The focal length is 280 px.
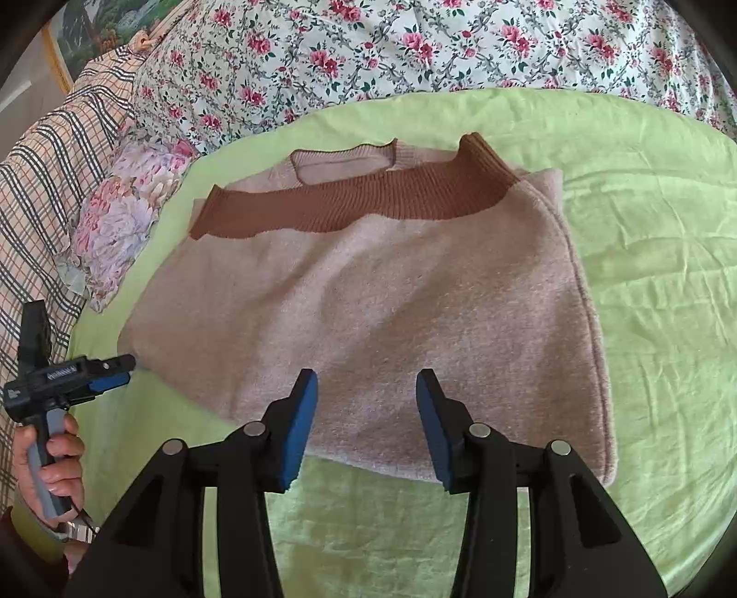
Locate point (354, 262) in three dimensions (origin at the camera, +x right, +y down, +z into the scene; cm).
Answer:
(-0.8, -3.4, 21.4)

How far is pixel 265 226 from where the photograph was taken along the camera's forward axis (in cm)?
29.1

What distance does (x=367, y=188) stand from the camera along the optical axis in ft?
0.92

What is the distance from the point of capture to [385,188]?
0.27 metres

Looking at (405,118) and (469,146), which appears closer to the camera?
(469,146)

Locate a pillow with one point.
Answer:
(125, 216)

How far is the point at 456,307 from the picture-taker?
17.0 cm

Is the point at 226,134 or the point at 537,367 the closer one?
the point at 537,367

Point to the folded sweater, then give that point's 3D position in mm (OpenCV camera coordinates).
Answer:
[369,295], at (3, -9, 195)

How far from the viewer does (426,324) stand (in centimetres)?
17.5

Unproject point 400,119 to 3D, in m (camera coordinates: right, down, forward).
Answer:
(0.048, -0.253, 0.322)

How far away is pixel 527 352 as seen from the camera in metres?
0.14

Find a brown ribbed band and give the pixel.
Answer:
[350,203]

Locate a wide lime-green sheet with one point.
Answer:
[645,258]

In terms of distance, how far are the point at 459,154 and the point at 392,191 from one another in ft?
0.27

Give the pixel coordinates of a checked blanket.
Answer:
[42, 193]

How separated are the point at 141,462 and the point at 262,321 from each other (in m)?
0.19

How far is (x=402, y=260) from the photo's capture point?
0.660ft

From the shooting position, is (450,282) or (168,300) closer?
(450,282)

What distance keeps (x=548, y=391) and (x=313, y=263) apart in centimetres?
18.7

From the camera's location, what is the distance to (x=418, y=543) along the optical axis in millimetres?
103

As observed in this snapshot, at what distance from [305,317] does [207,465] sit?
0.503 ft
